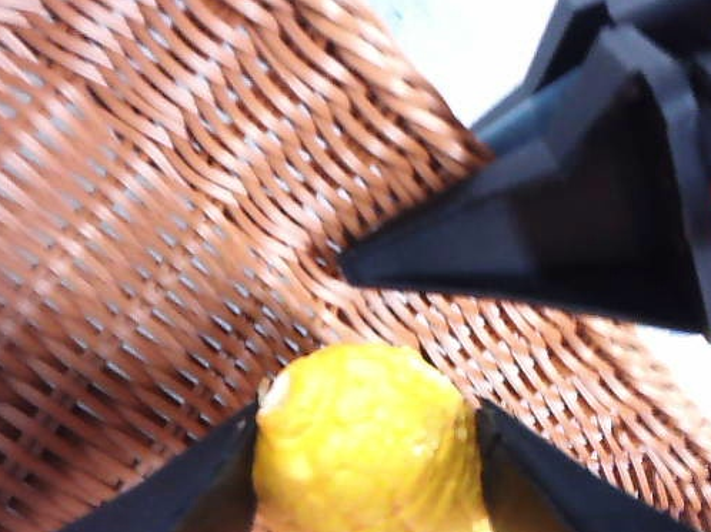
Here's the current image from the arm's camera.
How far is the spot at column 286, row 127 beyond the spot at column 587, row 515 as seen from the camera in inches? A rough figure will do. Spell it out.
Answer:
Three inches.
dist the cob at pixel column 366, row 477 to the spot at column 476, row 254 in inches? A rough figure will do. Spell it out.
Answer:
Three inches.
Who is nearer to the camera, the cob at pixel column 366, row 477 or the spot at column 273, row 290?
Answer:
The cob at pixel column 366, row 477.
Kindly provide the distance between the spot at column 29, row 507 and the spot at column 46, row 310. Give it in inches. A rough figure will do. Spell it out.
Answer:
Two inches.
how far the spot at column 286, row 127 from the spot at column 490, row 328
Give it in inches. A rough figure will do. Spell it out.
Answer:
Four inches.
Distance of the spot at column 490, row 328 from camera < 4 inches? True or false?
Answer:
False.
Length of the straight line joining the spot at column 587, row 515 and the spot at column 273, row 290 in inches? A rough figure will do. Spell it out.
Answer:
Five inches.
